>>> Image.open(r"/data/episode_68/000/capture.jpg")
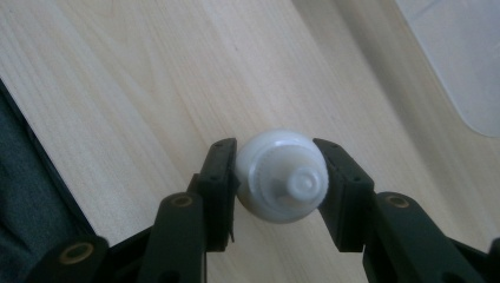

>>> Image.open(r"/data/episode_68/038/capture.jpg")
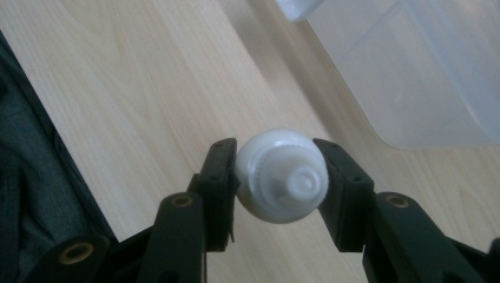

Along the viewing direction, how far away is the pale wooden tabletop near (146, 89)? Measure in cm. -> 19.6
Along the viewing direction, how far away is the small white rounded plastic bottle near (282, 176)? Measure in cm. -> 7.4
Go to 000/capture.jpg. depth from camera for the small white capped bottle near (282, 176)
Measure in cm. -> 7.3
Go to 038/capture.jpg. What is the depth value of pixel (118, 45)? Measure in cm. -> 19.7
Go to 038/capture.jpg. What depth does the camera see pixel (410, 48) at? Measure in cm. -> 13.5
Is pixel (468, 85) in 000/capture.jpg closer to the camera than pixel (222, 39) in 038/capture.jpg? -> Yes
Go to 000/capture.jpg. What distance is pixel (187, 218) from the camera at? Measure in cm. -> 6.3
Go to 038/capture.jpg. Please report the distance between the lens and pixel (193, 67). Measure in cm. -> 20.0
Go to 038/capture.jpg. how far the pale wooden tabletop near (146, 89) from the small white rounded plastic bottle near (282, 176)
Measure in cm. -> 15.8
